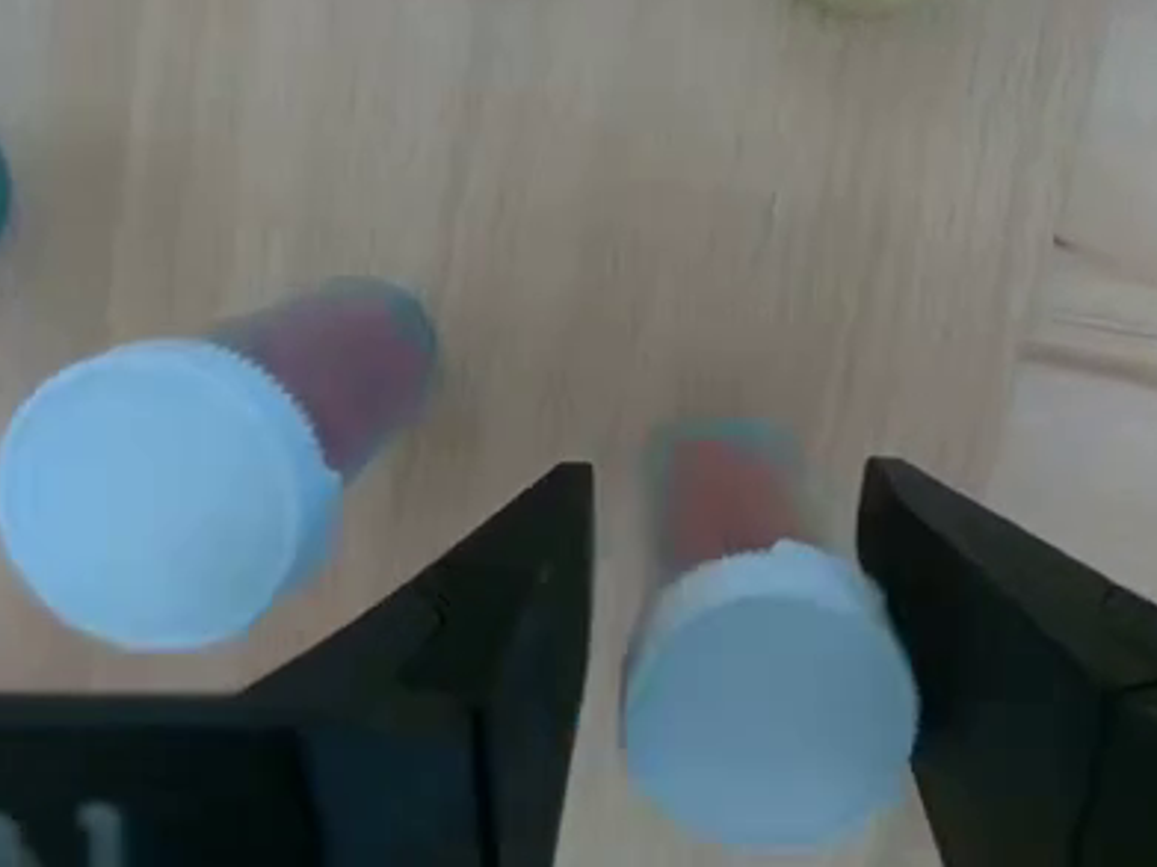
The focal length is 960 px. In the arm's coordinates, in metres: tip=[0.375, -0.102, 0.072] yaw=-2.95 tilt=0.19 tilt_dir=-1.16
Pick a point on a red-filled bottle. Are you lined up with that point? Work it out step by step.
Red-filled bottle: pixel (761, 673)
Going straight down, the gripper lands at: (728, 501)
Gap right in the image ≈ 0.001 m
Gap up in the image ≈ -0.003 m
Image right, in the arm's axes = (cos(yaw), sin(yaw)) = (cos(-2.95), sin(-2.95)) = (-0.982, -0.190)
Image up, in the arm's axes = (-sin(yaw), cos(yaw)) = (0.190, -0.982)
Move = gap right * image right + gap up * image up = 0.001 * (-0.982, -0.190) + (-0.003) * (0.190, -0.982) = (-0.002, 0.003) m
New position = tip + move = (0.375, -0.102) + (-0.002, 0.003) = (0.373, -0.099) m
Distance to move = sqrt((-0.002)^2 + 0.003^2) = 0.004 m
Lined up (within 0.02 m)? 0.004 < 0.02, so yes
